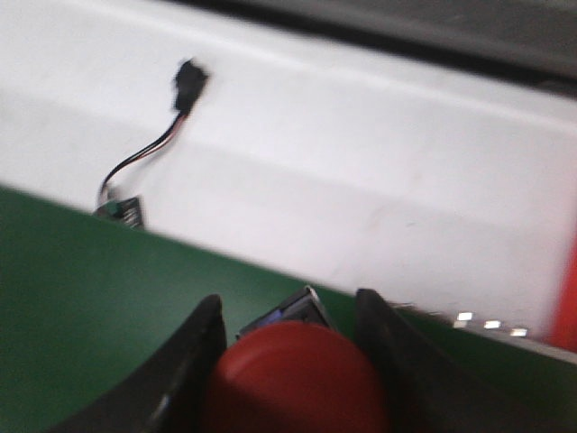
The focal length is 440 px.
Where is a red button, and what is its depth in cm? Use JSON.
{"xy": [297, 378], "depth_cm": 8.4}
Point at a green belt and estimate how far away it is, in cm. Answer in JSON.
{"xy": [100, 317], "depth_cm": 25.8}
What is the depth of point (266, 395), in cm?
8.3
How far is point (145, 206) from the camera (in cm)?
33.8
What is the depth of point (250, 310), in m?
0.249
